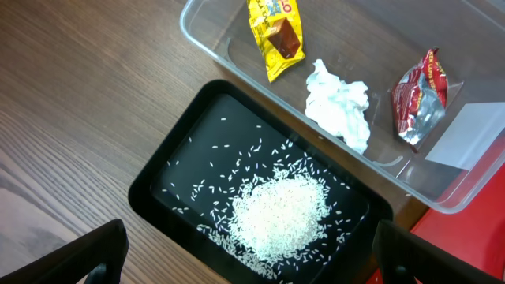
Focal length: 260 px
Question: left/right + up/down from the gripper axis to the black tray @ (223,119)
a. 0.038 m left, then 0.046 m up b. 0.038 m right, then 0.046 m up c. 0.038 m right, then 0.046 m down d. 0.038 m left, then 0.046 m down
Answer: d

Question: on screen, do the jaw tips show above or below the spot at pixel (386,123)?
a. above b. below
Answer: b

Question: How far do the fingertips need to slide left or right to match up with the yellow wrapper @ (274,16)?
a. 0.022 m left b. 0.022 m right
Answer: b

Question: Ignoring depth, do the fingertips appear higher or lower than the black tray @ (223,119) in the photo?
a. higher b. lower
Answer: b

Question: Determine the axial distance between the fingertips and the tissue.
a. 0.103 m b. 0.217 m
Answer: b

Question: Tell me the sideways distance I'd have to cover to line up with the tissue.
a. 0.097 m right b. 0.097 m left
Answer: a

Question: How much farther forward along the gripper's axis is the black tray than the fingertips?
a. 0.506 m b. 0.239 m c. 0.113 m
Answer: b

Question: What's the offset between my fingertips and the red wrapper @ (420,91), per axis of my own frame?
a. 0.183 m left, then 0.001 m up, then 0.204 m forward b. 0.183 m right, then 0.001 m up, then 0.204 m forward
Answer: b

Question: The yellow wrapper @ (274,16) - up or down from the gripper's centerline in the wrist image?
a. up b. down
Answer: a

